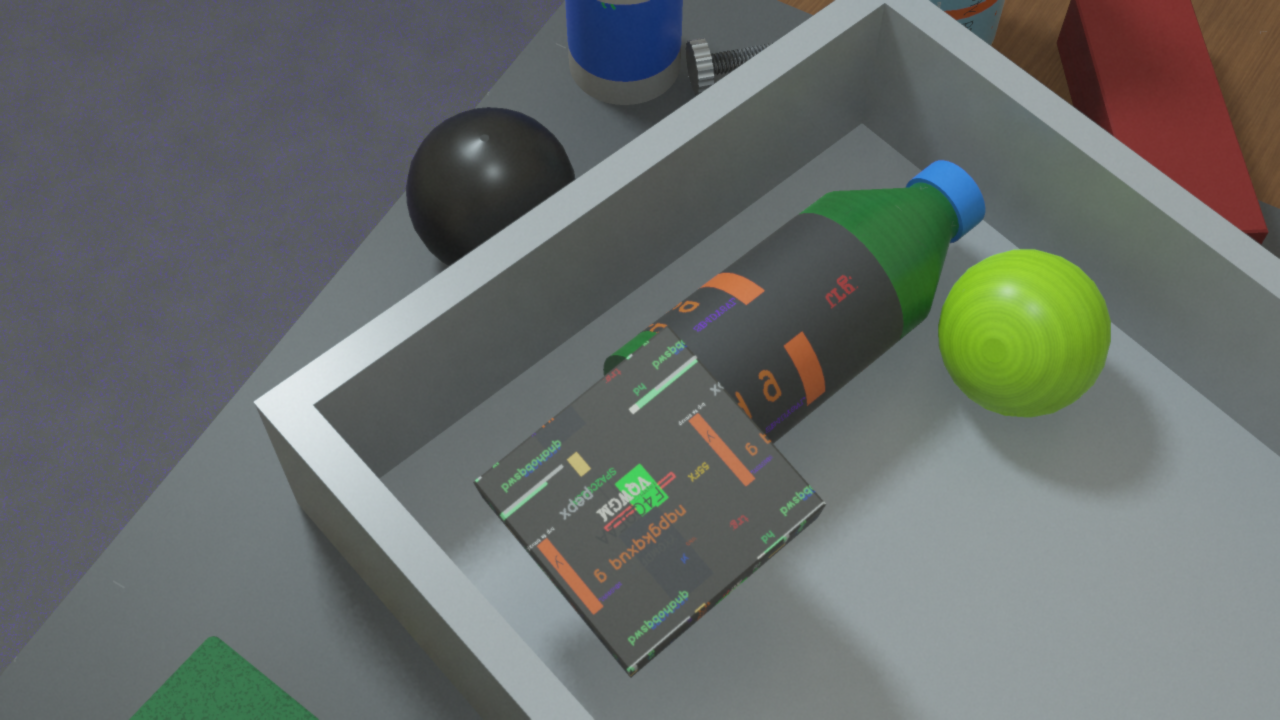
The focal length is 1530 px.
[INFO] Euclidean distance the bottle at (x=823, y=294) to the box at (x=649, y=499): 0.110 m
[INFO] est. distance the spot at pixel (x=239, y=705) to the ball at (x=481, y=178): 0.206 m
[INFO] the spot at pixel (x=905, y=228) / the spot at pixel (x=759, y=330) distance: 0.072 m
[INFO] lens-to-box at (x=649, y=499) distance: 0.480 m
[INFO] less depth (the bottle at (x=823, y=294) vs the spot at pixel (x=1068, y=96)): the bottle at (x=823, y=294)
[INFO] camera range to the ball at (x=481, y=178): 0.568 m
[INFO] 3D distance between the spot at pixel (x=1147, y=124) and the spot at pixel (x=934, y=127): 0.086 m
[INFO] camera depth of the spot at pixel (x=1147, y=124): 0.620 m
